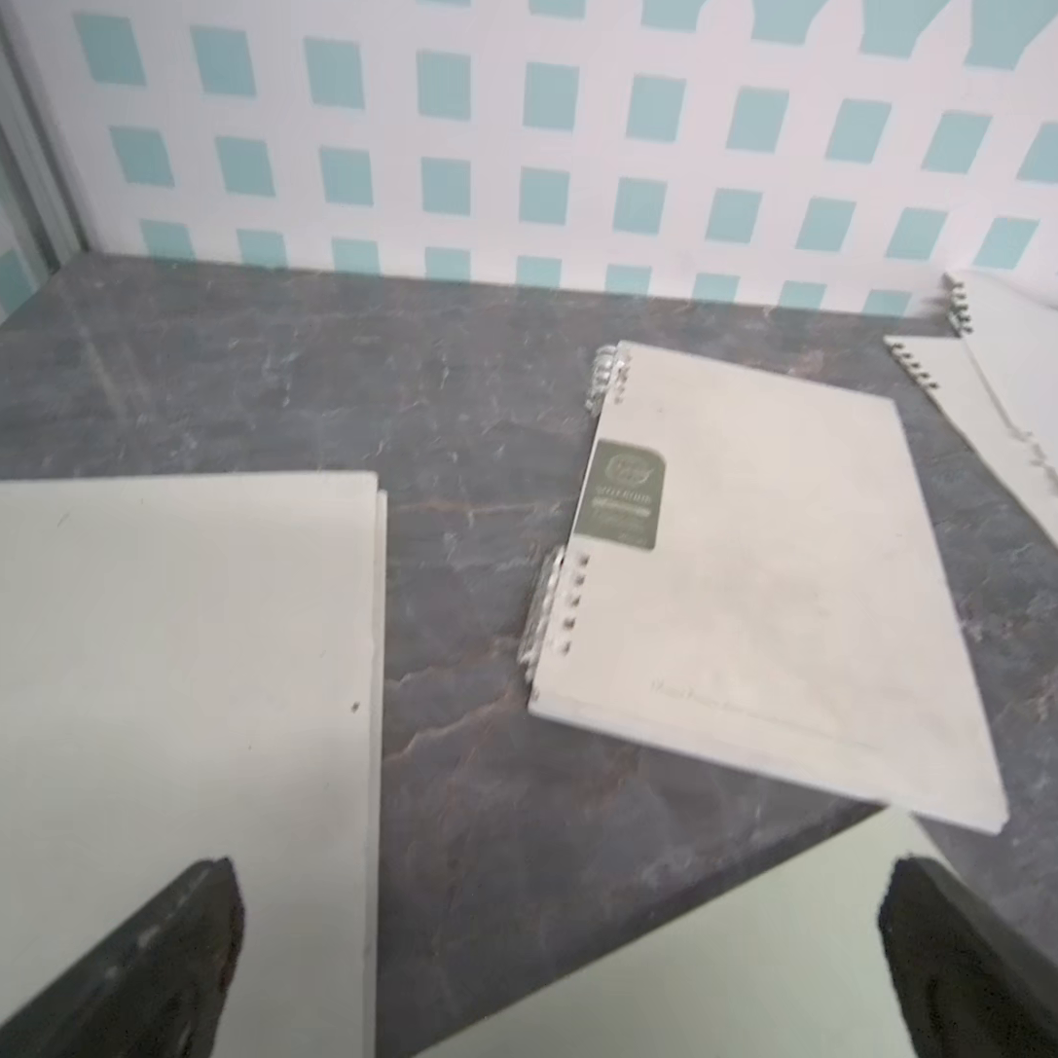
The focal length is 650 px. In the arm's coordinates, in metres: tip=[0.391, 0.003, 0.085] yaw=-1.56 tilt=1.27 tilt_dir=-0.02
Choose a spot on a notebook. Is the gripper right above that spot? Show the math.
Notebook: at (30, 692)
Where the gripper would land: (522, 1035)
Gap right in the picture ≈ -0.143 m
Gap up in the picture ≈ 0.073 m
Picture right, in the arm's axes = (cos(yaw), sin(yaw)) = (cos(-1.56), sin(-1.56)) = (0.011, -1.000)
Picture up, in the arm's axes = (-sin(yaw), cos(yaw)) = (1.000, 0.011)
Move = gap right × picture right + gap up × picture up = -0.143 × (0.011, -1.000) + 0.073 × (1.000, 0.011) = (0.071, 0.144) m
Goal = tip + move = (0.391, 0.003) + (0.071, 0.144) = (0.462, 0.147) m
Length of the move = √(0.071² + 0.144²) = 0.161 m
Lined up (within 0.02 m)? 0.161 ≥ 0.02, so no
